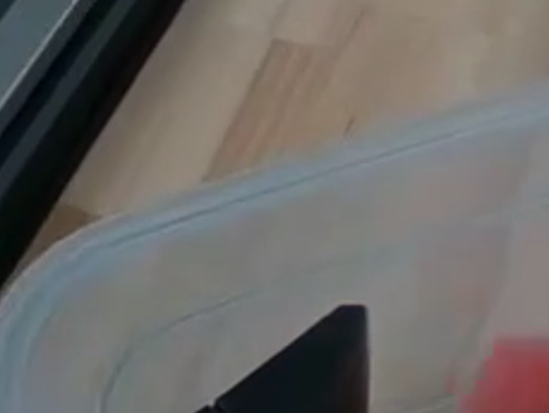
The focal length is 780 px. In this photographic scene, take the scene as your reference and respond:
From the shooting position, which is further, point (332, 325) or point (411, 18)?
point (411, 18)

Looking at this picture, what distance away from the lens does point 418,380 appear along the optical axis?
0.616 ft

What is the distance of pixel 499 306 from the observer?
19.3cm

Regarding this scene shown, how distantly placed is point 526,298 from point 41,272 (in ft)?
0.384

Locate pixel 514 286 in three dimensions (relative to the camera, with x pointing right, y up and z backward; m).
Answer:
(0.062, -0.021, -0.193)

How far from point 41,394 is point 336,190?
5.8cm

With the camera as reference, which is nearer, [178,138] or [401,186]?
[401,186]

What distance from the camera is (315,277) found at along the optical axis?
15.2cm

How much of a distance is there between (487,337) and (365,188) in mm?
75

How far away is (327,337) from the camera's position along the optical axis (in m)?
0.095

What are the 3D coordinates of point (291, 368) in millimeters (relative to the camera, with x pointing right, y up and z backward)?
(2, -18, -86)

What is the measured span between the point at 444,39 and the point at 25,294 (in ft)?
0.539

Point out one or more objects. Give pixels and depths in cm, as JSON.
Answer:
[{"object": "small pinkish-red ball", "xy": [526, 409], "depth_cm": 17.2}]

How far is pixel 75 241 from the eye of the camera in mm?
137

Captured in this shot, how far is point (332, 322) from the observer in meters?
0.101

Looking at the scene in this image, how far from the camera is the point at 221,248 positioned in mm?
142

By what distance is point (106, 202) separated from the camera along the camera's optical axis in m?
0.242

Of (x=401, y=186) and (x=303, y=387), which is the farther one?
(x=401, y=186)
